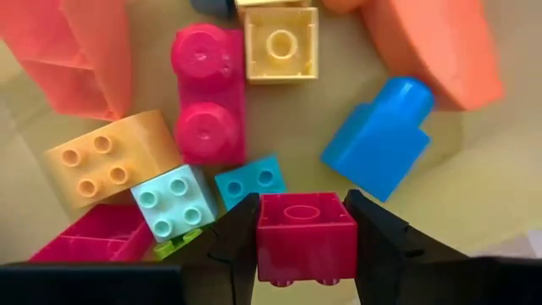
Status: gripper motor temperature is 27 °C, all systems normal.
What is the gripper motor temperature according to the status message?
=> The gripper motor temperature is 27 °C.
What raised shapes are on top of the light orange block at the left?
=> It has round studs on its top.
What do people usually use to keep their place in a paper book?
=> A bookmark
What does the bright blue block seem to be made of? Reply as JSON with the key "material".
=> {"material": "plastic"}
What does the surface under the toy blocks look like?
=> A plain tan or beige surface
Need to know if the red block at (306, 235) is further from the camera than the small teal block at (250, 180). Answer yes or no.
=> No.
